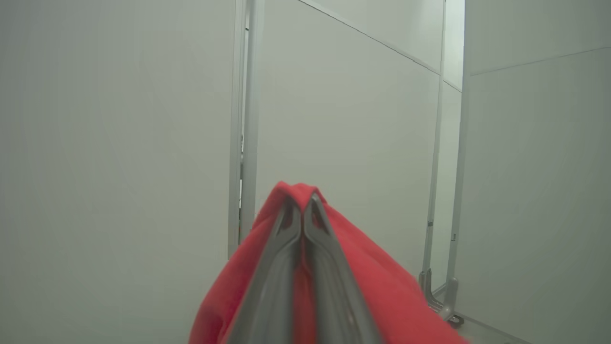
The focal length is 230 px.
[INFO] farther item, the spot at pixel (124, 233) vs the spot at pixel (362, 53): spot at pixel (362, 53)
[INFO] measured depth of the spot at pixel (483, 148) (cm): 97
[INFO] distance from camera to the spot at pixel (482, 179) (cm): 97
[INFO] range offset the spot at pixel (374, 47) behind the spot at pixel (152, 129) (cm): 34
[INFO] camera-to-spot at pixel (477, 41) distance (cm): 97
